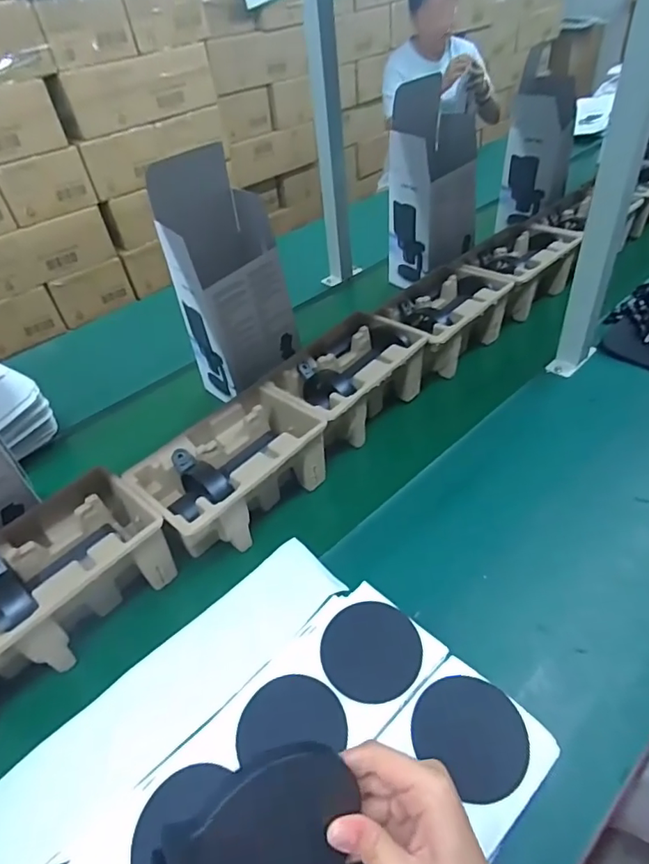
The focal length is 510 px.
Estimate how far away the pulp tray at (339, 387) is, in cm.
77.0
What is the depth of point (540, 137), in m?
1.104
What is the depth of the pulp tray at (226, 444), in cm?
66.3
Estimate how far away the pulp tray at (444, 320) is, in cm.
86.4
